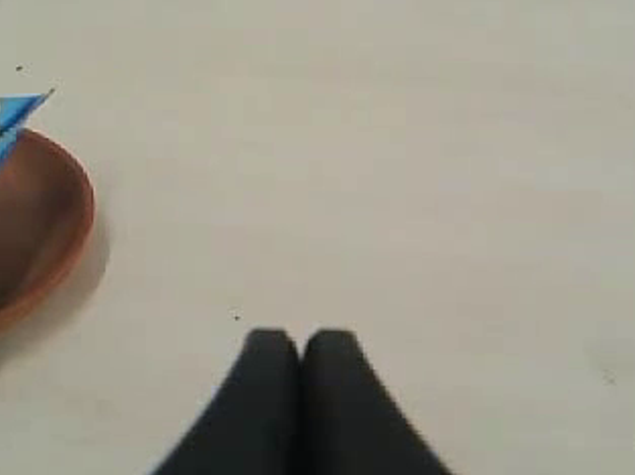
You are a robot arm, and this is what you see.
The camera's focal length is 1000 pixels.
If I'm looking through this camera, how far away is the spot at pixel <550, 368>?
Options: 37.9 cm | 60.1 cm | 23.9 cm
37.9 cm
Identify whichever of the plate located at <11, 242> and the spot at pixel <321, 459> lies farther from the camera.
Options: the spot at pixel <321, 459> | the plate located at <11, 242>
the plate located at <11, 242>
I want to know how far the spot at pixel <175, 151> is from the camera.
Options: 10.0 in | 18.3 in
18.3 in
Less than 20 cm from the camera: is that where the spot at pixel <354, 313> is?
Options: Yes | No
No
